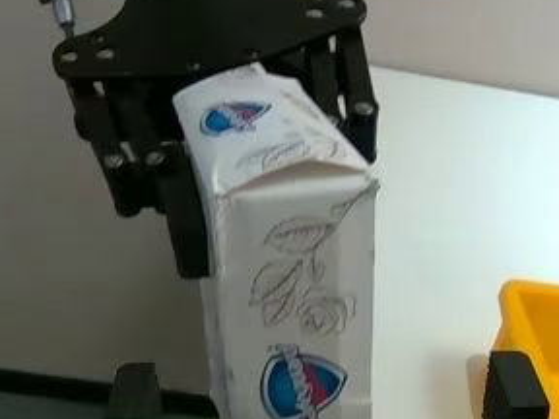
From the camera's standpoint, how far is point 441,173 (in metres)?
0.758

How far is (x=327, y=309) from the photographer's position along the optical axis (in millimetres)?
156

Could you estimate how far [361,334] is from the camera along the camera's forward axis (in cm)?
16.1

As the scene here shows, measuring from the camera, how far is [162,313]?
1.166m

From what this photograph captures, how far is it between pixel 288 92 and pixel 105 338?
3.551 ft

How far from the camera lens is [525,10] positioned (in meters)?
0.923

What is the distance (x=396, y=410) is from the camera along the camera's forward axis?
0.477 m

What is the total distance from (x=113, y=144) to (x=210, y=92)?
3.2cm

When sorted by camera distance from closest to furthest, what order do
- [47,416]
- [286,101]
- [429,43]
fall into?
[286,101], [429,43], [47,416]

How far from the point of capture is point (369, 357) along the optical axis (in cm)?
16.5

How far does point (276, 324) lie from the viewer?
0.156 m

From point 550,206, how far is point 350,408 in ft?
1.988

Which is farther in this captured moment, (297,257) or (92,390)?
(92,390)

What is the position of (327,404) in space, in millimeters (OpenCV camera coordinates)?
(11, 44, 167)

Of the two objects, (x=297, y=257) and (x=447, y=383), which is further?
(x=447, y=383)

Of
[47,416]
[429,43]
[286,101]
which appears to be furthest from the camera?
[47,416]

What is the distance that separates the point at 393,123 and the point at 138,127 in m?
0.665

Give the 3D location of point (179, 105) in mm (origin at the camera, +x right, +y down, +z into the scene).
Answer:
(-23, -24, 185)

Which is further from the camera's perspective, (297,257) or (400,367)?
(400,367)

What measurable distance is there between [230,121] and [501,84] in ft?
2.846

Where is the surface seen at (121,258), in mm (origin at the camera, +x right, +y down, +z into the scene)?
(-229, 73, 1112)

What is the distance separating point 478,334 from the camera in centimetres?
55.3

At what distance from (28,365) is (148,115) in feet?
3.748
